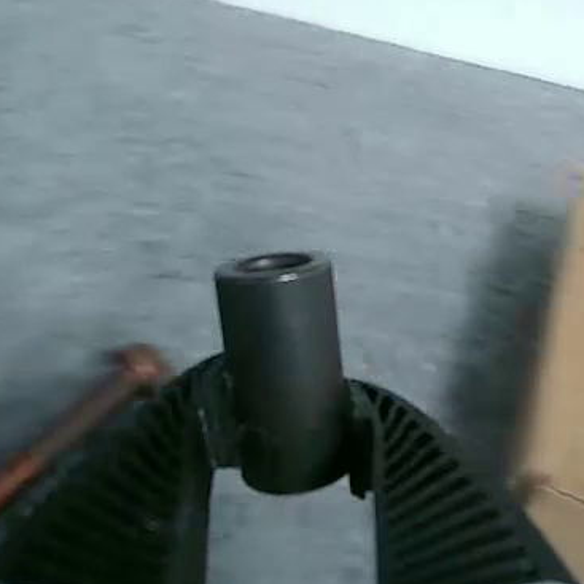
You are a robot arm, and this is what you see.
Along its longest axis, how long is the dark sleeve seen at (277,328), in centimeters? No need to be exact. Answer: Roughly 4 centimeters.
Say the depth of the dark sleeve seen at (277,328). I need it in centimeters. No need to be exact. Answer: Roughly 11 centimeters.
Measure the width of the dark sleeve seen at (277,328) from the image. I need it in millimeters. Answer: Roughly 17 millimeters.
